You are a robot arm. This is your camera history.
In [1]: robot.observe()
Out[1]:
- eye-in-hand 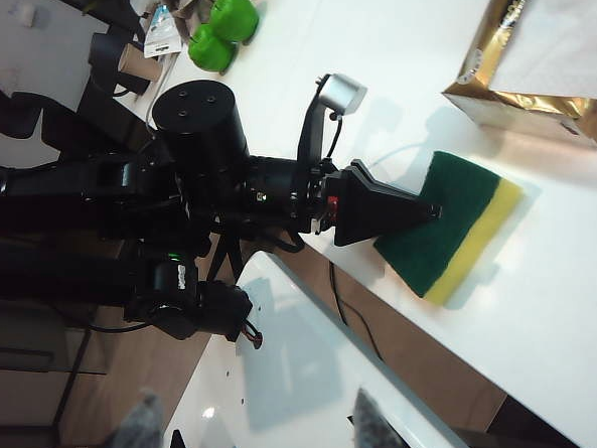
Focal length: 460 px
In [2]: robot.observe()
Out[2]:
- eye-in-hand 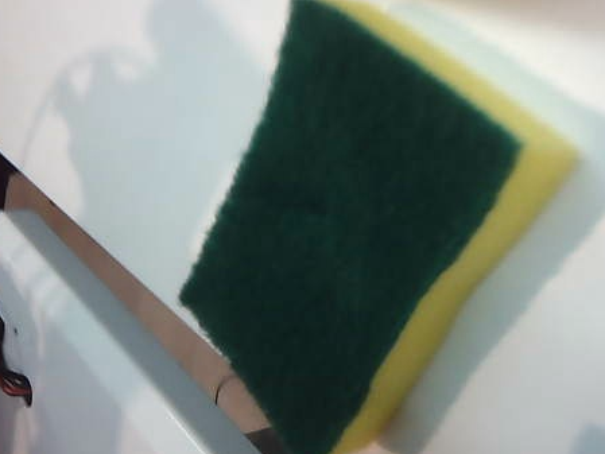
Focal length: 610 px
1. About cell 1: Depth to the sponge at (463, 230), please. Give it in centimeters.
32.7 cm
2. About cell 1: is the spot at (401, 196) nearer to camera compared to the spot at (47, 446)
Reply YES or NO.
YES
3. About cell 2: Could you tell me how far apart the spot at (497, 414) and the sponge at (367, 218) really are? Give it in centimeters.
5.9 cm
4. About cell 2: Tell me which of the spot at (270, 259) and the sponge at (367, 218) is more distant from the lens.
The spot at (270, 259)
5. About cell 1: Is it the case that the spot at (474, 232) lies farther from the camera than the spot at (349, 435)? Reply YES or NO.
NO
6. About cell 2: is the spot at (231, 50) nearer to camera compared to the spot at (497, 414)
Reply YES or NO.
NO
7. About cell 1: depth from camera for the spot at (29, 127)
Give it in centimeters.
149.5 cm
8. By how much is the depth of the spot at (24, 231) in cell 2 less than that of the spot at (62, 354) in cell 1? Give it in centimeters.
318.2 cm
